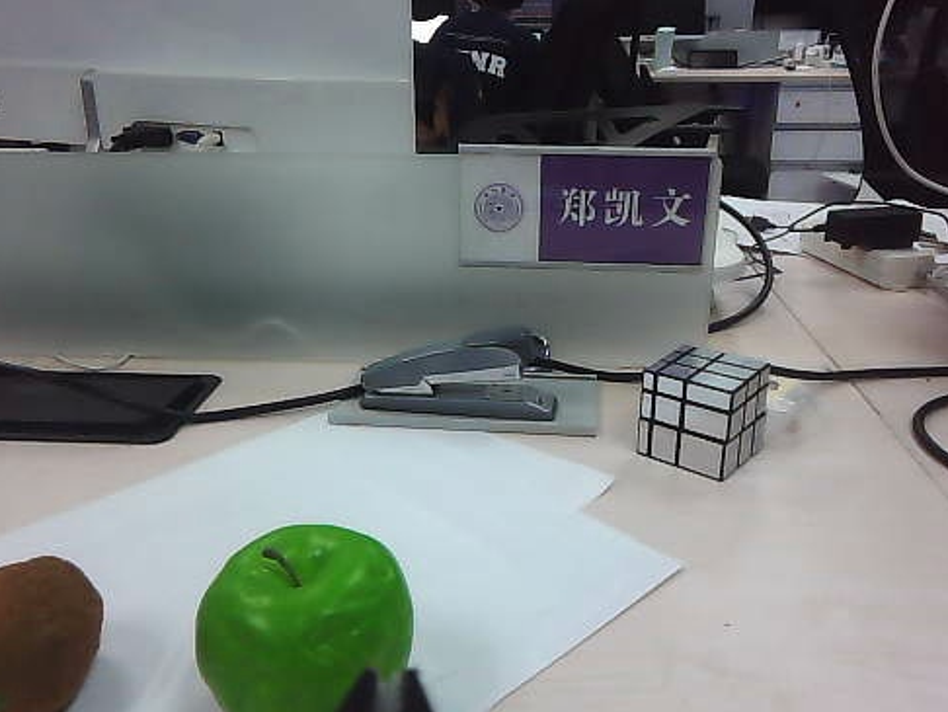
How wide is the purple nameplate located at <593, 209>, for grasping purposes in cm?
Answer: 8.5 cm
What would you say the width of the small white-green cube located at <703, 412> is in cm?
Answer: 8.0 cm
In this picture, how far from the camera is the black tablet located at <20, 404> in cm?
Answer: 62.1 cm
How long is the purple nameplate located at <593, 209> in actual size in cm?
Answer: 18.7 cm
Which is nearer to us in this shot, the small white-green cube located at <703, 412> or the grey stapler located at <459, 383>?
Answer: The small white-green cube
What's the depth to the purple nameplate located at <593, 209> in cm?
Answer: 64.3 cm
